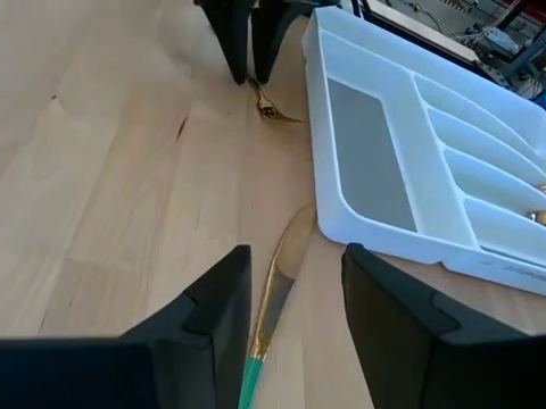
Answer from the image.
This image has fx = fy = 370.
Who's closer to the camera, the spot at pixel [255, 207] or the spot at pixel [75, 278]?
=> spot at pixel [75, 278]
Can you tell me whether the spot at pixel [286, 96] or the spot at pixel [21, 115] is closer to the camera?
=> spot at pixel [21, 115]
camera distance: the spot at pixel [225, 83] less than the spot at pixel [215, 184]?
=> nope
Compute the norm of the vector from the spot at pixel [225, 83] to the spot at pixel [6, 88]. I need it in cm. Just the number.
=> 17.7
